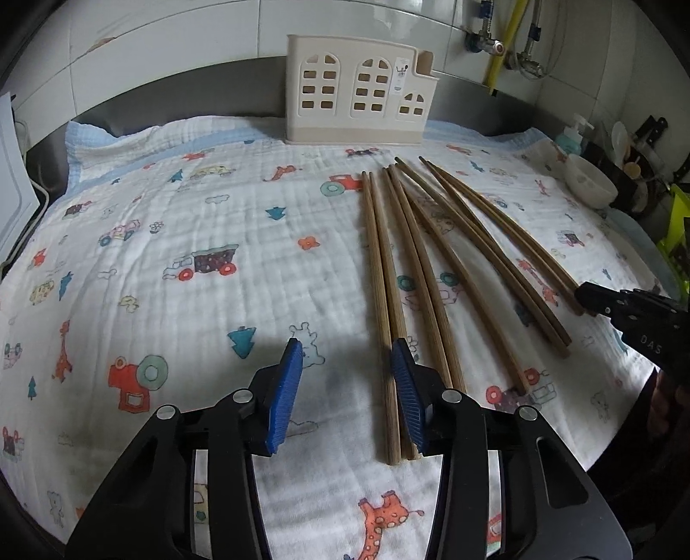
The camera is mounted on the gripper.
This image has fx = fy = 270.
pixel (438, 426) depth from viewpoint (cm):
6.4
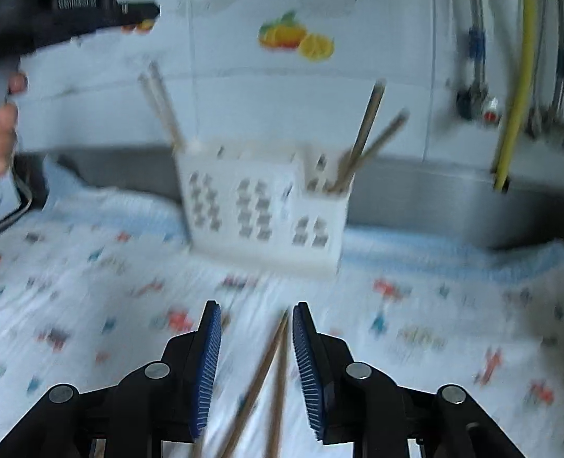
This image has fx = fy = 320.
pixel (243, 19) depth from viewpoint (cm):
36.4
